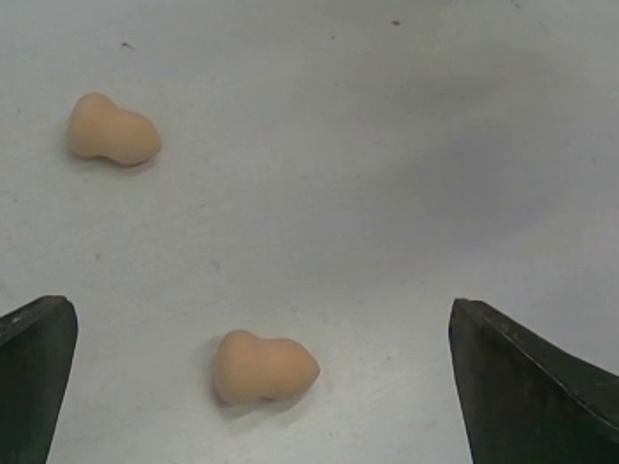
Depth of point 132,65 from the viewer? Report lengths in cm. 47.4 cm.
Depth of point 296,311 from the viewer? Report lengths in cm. 40.9 cm.
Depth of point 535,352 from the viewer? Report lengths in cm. 11.0 cm.
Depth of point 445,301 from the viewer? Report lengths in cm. 43.2 cm.
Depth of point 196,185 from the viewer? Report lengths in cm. 43.7 cm.
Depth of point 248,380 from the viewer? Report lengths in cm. 35.3 cm.
